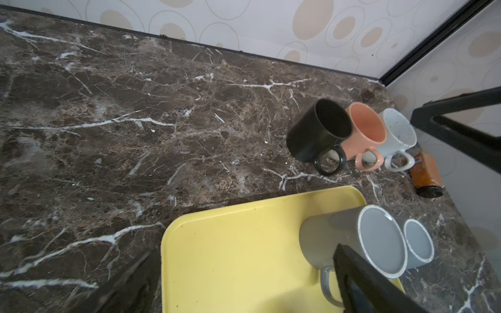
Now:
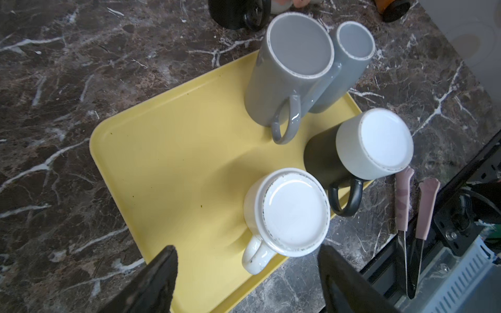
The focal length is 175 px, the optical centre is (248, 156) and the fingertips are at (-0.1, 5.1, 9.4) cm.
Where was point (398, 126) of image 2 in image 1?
out of view
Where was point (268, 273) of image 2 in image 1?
out of view
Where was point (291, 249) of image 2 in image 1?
out of view
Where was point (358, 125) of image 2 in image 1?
out of view
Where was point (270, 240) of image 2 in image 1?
out of view
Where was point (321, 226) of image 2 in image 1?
out of view
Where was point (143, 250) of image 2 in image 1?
out of view
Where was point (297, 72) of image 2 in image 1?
[380, 268]
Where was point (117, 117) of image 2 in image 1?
[194, 214]
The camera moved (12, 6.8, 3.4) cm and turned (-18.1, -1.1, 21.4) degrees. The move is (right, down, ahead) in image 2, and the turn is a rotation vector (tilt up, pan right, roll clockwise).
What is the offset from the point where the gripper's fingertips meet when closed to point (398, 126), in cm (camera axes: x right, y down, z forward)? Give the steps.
Same point in image 1: out of view, so can't triangulate
Estimated depth ≈ 19.3 cm
Right of the camera ≈ 16.5 cm
Down from the camera ≈ -3.1 cm
From the fingertips = (right, down, depth) - fingertips = (16.5, -3.1, 19.3) - (-0.1, 5.1, 9.4) = (16.6, -8.2, 9.9) cm
Between the fingers? no
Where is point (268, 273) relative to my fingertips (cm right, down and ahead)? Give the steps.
Same point in image 1: out of view, so can't triangulate
Estimated depth ≈ 22.0 cm
Right of the camera ≈ 2.6 cm
Down from the camera ≈ 13.7 cm
From the fingertips = (right, down, depth) - fingertips = (2.6, 13.7, 22.0) - (-0.1, 5.1, 9.4) = (2.7, 8.6, 12.6) cm
Between the fingers? no
